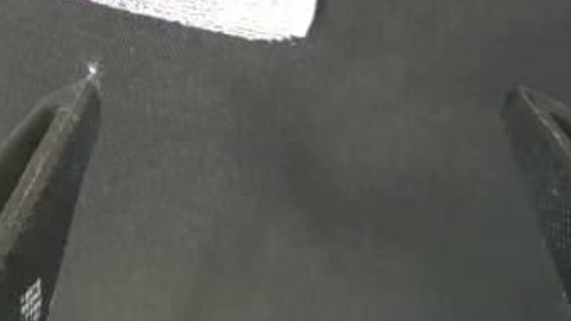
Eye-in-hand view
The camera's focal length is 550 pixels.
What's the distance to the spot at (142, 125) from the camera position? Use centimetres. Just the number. 21.6
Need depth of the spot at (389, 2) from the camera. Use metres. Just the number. 0.196
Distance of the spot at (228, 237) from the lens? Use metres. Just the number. 0.244
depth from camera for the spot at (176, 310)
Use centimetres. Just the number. 26.4
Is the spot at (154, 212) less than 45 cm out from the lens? yep
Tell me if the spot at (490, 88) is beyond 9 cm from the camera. yep
